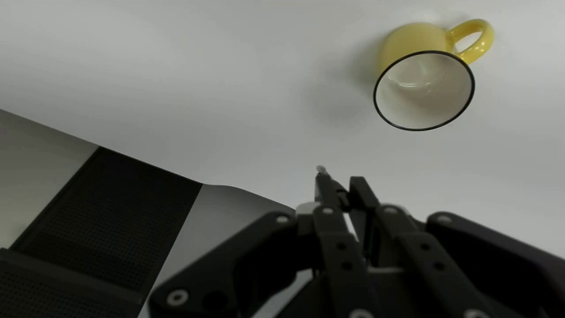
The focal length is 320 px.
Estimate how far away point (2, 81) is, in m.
0.559
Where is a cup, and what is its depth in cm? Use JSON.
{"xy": [424, 86], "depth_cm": 40.4}
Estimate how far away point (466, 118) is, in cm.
44.1
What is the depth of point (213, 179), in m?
0.638
